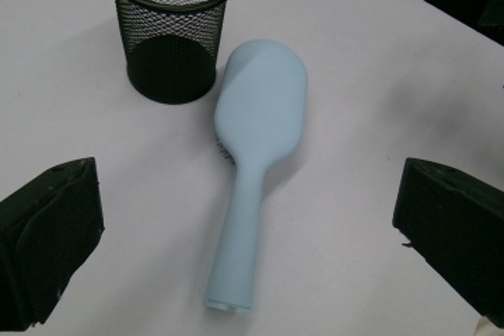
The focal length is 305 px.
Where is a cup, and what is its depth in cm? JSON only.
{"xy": [171, 48], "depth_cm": 21.9}
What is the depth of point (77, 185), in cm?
7.1
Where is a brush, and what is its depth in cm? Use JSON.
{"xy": [261, 105], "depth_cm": 23.5}
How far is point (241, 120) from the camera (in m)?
0.231
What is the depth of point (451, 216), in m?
0.071
